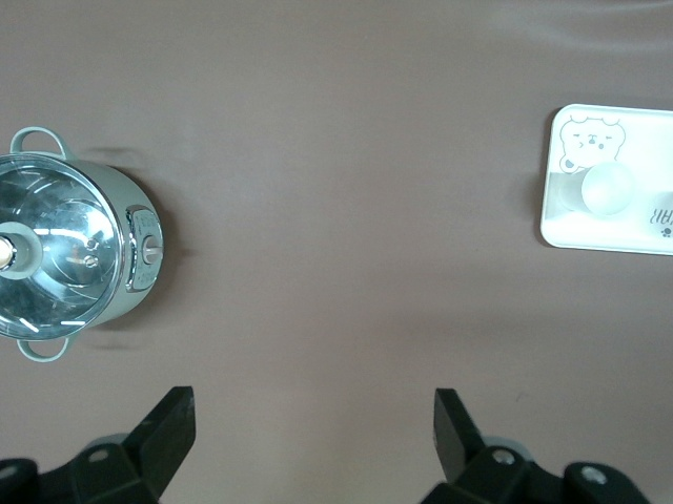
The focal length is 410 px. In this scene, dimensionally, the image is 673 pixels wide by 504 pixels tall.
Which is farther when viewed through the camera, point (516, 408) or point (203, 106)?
point (516, 408)

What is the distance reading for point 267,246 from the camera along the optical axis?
25.63 inches

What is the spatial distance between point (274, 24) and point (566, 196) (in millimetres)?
523

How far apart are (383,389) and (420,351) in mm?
87

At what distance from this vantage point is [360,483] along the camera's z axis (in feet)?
2.251

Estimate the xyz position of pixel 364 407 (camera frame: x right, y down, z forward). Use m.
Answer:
(0.041, 0.251, 0.674)

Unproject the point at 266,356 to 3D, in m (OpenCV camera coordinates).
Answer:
(-0.120, 0.164, 0.667)

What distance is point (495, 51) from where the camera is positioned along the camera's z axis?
2.046 ft

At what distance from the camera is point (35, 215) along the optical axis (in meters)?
0.577

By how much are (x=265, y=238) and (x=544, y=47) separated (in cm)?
52.5

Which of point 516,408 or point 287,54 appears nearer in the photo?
point 287,54

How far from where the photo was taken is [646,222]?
64.5cm

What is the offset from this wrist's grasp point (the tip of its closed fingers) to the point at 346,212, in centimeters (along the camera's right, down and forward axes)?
(2.1, -13.2, 48.2)

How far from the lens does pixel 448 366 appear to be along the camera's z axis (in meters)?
0.668

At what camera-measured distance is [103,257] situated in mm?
589

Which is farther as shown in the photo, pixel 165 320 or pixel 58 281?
pixel 165 320

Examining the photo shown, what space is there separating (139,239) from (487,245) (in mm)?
516

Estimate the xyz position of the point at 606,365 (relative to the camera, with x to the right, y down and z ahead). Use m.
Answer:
(0.441, 0.181, 0.668)

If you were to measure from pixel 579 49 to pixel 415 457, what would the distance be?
0.704 metres

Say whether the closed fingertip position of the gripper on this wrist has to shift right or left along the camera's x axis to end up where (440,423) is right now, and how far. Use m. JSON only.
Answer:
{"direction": "right", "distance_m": 0.045}

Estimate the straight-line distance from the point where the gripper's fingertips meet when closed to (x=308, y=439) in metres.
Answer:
0.572

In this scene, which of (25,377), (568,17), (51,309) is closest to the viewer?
(51,309)

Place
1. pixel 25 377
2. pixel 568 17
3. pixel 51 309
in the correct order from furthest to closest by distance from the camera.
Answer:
pixel 25 377
pixel 568 17
pixel 51 309

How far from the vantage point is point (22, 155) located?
0.505 metres

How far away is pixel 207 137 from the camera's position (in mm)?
635

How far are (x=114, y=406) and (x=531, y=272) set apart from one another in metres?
0.723

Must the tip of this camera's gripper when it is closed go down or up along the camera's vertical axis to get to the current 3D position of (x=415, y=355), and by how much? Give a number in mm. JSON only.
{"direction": "down", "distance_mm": 100}
